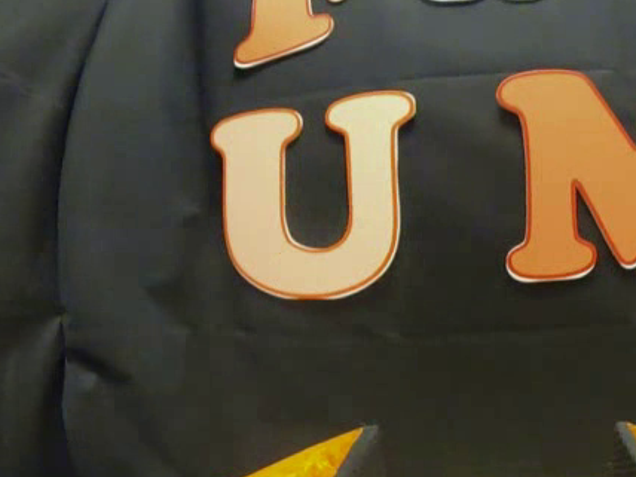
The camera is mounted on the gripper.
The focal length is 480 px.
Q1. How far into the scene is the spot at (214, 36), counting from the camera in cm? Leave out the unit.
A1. 79.8

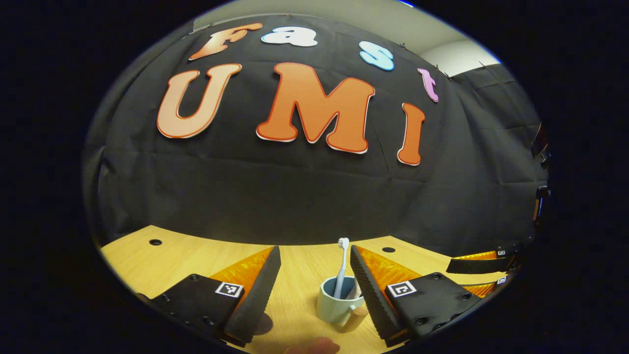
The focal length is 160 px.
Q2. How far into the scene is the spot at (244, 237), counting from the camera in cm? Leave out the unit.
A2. 47.9

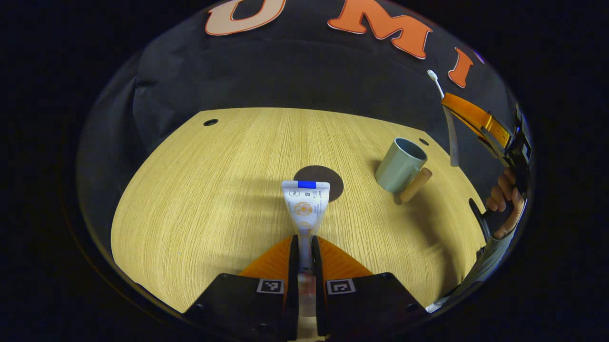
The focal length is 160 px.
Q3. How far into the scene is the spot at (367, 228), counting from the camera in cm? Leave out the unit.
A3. 23.4

